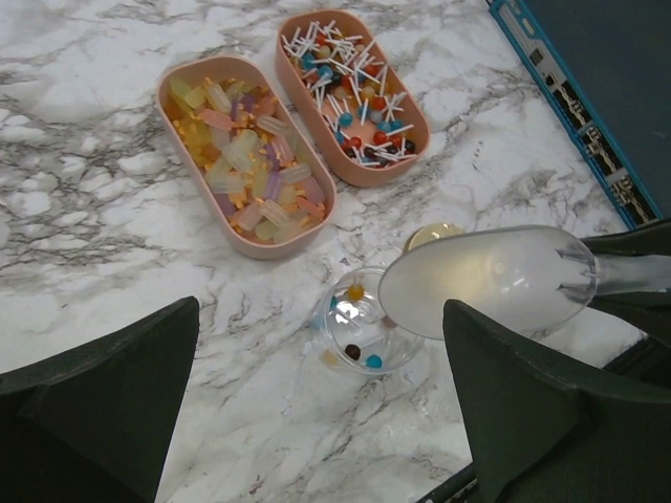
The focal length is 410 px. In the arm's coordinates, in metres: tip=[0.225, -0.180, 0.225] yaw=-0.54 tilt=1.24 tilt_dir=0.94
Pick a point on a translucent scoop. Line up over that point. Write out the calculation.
Translucent scoop: pixel (529, 277)
Where the gripper would land: (270, 366)
Error right in the image ≈ 0.115 m
Error up in the image ≈ 0.028 m
Image right, in the arm's axes = (cos(yaw), sin(yaw)) = (cos(-0.54), sin(-0.54)) = (0.858, -0.514)
Image up, in the arm's axes = (-sin(yaw), cos(yaw)) = (0.514, 0.858)
Move = error right × image right + error up × image up = 0.115 × (0.858, -0.514) + 0.028 × (0.514, 0.858) = (0.113, -0.035) m
Target = tip + move = (0.225, -0.180) + (0.113, -0.035) = (0.338, -0.215) m
Distance to move = √(0.113² + (-0.035)²) = 0.118 m
Lined up before moving (within 0.02 m)? 0.118 ≥ 0.02, so no
